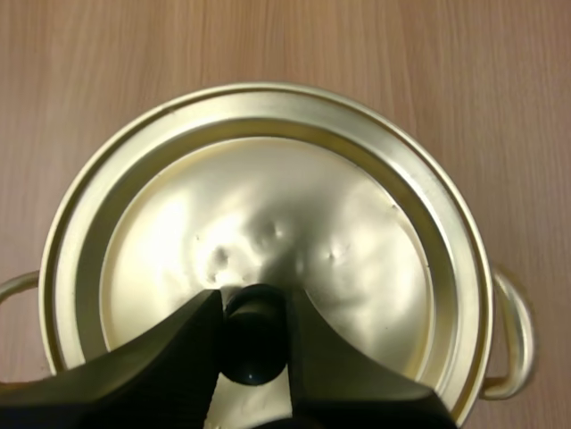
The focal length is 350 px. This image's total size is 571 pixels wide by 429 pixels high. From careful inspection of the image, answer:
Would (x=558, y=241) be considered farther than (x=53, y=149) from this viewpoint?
No

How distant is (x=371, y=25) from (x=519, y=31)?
3.70 inches

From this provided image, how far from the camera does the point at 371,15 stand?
23.0cm

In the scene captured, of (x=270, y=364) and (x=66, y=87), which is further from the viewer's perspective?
(x=66, y=87)

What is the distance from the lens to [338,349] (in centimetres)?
7.5

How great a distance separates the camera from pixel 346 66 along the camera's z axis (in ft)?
0.748

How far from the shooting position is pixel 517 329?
12.0cm

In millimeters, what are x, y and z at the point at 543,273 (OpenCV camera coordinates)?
(151, 36, 205)

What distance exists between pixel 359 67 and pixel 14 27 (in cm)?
25.2

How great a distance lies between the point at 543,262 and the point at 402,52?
0.157 meters

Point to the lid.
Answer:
(293, 215)

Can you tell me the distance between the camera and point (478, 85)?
220mm

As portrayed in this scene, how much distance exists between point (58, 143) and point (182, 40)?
113 mm

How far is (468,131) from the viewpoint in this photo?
0.217m

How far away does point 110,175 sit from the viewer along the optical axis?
150 mm

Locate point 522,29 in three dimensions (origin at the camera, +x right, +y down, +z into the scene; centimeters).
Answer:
(14.8, -11.8, 22.1)

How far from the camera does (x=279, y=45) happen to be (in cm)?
23.3

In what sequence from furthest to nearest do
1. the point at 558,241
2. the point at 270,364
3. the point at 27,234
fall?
the point at 27,234 → the point at 558,241 → the point at 270,364
